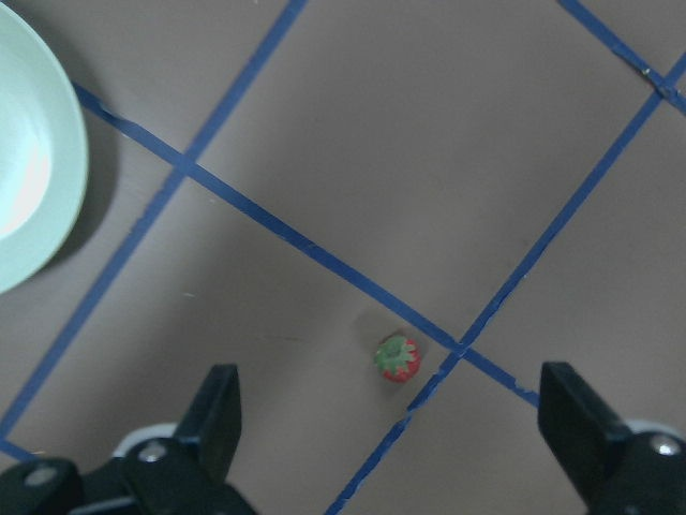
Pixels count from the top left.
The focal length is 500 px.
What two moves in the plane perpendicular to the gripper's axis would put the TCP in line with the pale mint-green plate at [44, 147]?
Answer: Left: 20.7 centimetres, then up: 7.3 centimetres.
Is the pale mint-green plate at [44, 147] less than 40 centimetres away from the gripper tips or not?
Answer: Yes.
